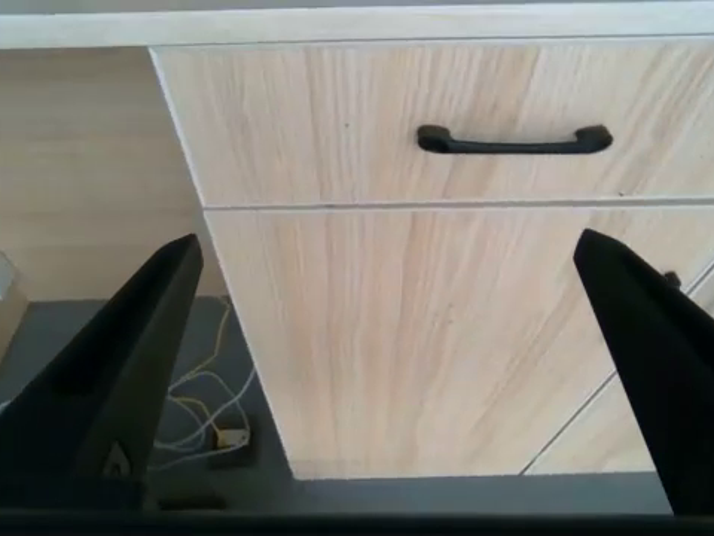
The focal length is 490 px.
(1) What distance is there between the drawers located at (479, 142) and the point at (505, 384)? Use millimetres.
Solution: Just about 523 mm.
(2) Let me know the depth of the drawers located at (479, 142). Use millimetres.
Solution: 330 mm, roughly.
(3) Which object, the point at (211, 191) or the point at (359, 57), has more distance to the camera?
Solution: The point at (211, 191), I'd say.
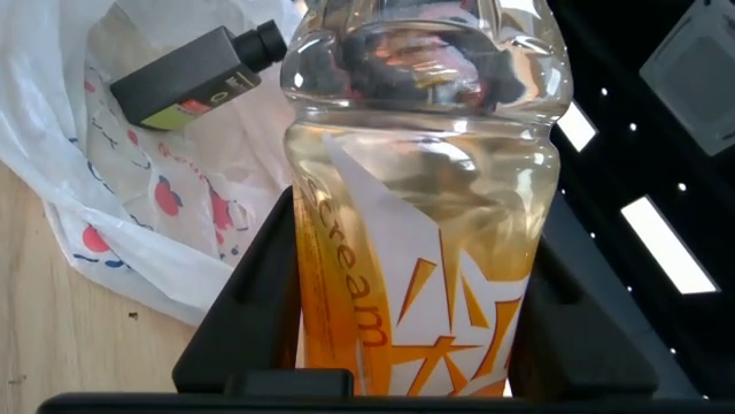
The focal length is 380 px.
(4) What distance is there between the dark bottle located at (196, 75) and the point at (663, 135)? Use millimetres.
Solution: Just about 3442 mm.
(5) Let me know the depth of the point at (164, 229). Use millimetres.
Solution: 274 mm, roughly.
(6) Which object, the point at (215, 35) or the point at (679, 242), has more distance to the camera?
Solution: The point at (679, 242), I'd say.
